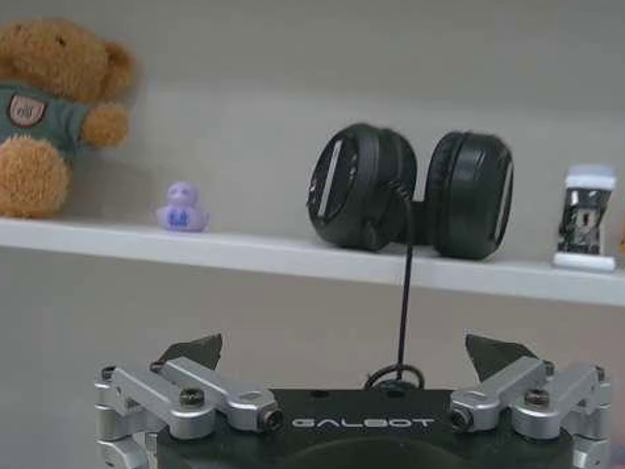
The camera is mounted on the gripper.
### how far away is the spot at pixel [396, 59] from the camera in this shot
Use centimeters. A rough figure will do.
Around 57 cm.

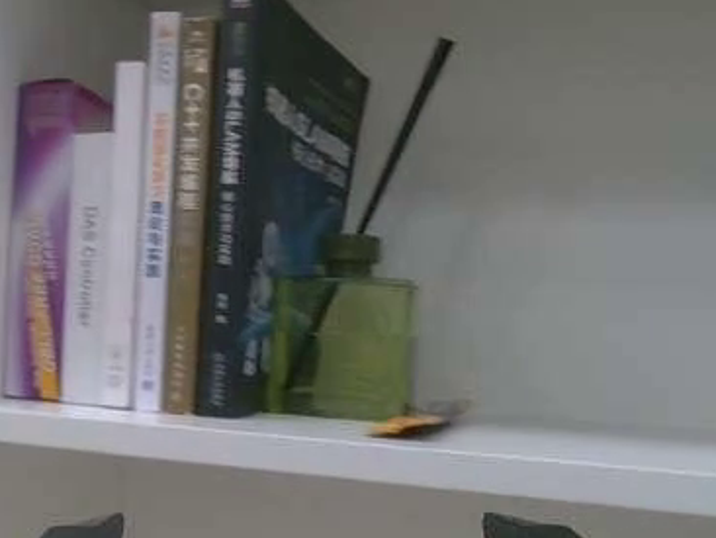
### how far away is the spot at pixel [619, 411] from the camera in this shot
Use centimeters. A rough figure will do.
Around 57 cm.

